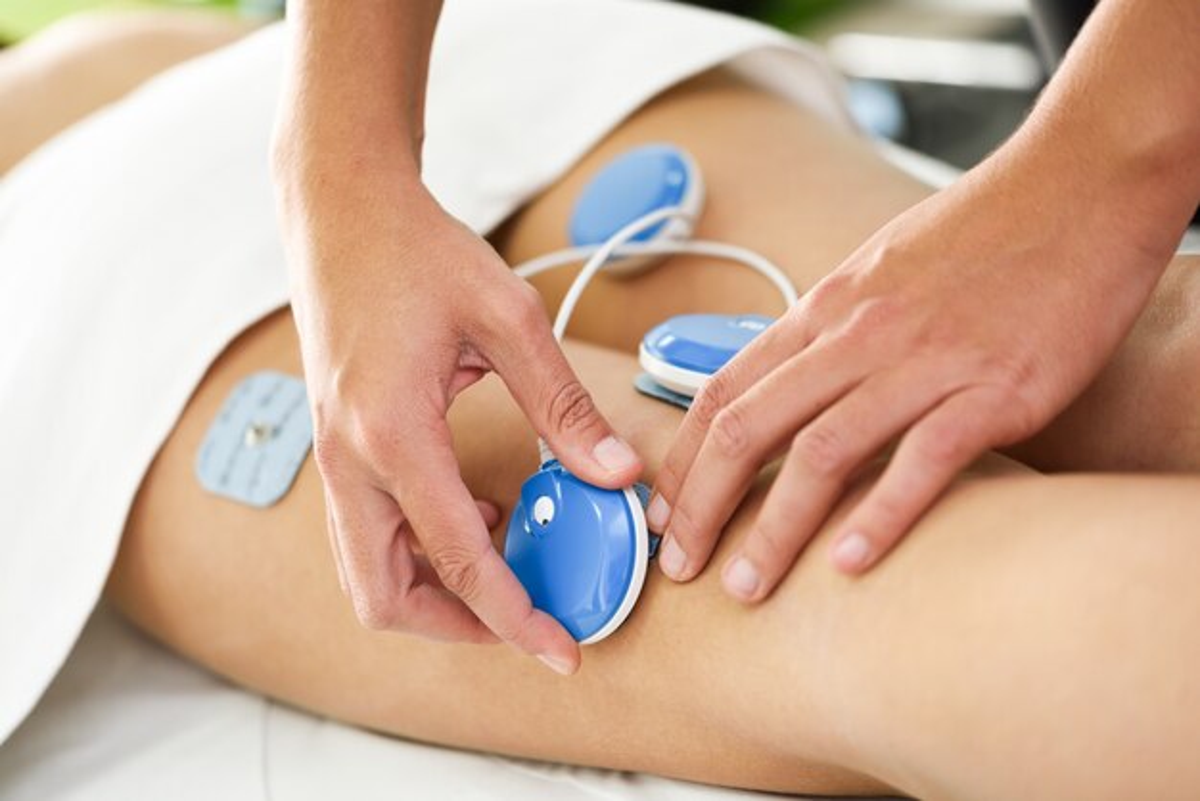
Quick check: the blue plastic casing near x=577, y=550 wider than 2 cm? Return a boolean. True
